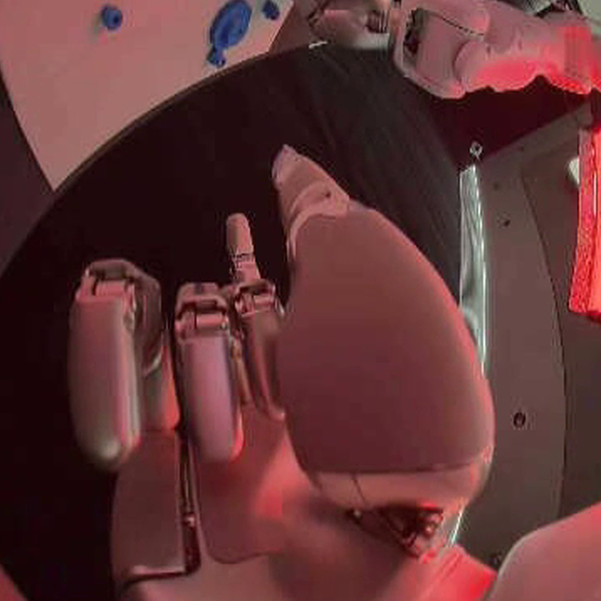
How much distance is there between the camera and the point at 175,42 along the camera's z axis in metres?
0.152

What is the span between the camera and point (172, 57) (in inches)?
6.56

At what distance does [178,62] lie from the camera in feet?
0.596

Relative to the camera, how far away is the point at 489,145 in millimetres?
1714
